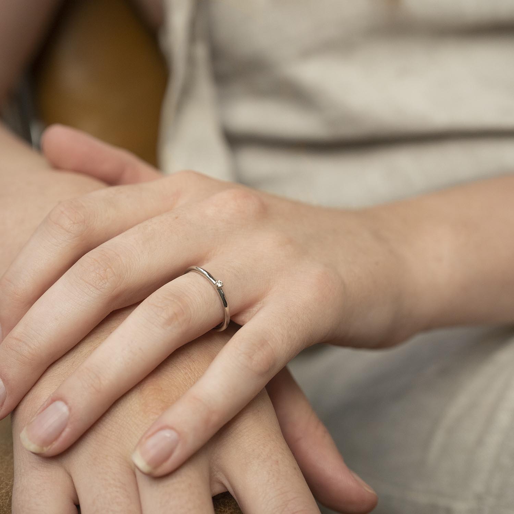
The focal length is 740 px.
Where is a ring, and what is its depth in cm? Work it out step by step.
Location: (220, 292)
Edges: (198, 266), (228, 326)
Apparent span = sqrt((228 - 198)^2 + (326 - 266)^2) = 67 px
Actual span ≈ 1.8 cm
Depth = focal length * actual span / apparent span = 740 * 1.8 / 67 = 19.9 cm
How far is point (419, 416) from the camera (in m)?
0.261
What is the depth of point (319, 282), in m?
0.206
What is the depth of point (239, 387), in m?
0.185
